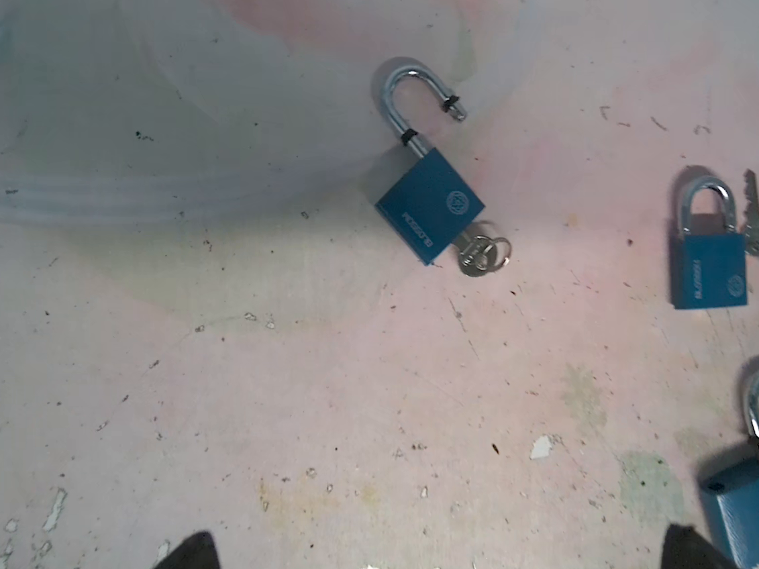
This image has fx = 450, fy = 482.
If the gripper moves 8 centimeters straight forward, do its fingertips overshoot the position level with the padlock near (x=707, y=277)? No.
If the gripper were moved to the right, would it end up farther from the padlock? No.
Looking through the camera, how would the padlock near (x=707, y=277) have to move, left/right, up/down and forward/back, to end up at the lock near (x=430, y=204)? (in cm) 13.8 centimeters left / 2.9 centimeters up / 2.4 centimeters back.
